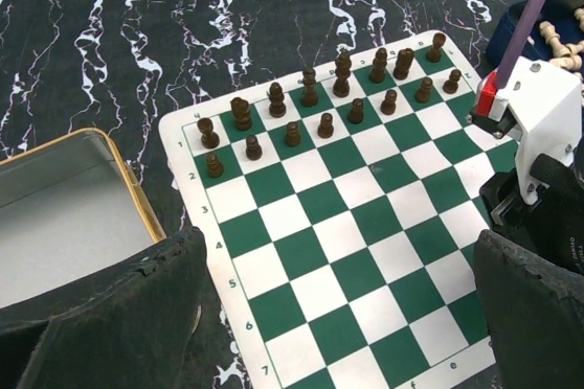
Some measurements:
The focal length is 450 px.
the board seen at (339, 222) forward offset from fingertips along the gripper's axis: 15.2 cm.
